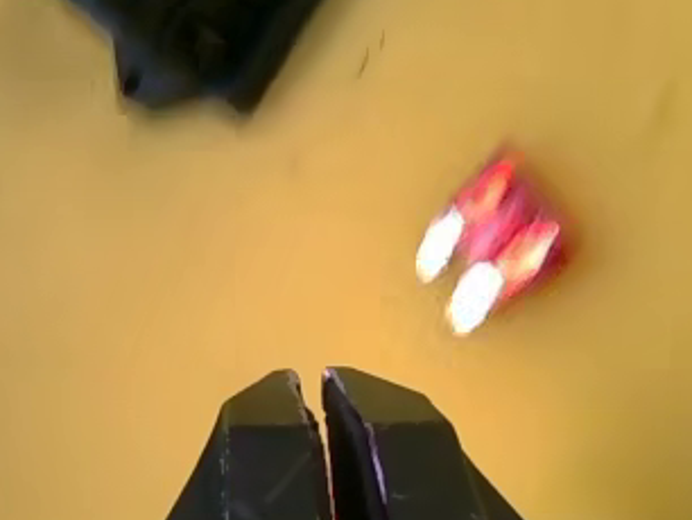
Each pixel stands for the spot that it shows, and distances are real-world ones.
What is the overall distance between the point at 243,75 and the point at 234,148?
0.015 meters

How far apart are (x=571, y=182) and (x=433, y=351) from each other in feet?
0.104

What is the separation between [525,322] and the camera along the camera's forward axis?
132 millimetres

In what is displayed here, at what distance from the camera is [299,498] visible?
69 millimetres

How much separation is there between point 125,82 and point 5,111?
0.059m

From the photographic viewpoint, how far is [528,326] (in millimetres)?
131

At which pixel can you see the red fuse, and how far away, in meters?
[489,243], 0.130 meters

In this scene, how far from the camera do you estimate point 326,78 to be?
162mm

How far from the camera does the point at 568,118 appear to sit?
13.5 centimetres

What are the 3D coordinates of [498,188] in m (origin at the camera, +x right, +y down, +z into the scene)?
(0.021, -0.010, 0.131)

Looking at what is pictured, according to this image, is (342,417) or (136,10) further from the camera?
(136,10)

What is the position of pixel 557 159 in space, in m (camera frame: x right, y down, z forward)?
(0.030, -0.014, 0.134)

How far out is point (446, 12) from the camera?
0.151m

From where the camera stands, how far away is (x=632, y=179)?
128 mm

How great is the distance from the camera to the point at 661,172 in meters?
0.126

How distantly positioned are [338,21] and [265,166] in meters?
0.029
